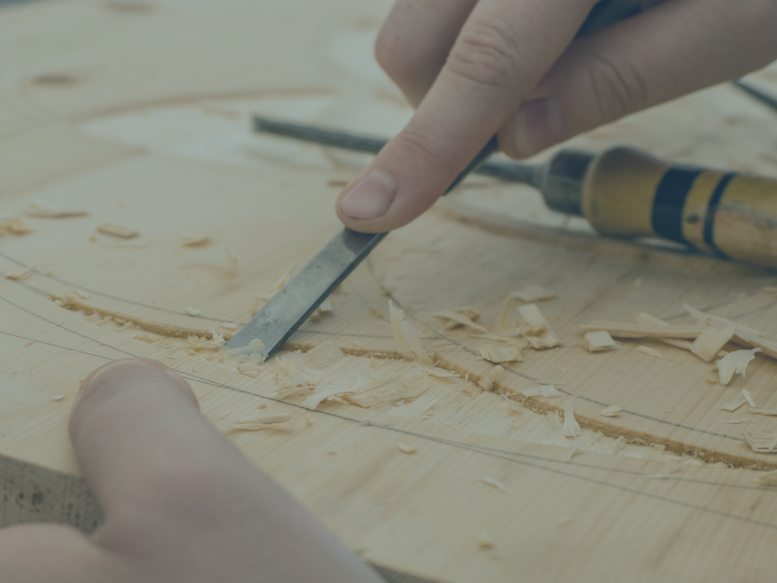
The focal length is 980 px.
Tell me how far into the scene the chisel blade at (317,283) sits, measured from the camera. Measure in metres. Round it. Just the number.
0.20
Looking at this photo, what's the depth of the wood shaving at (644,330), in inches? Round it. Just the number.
8
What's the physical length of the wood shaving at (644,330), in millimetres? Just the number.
26
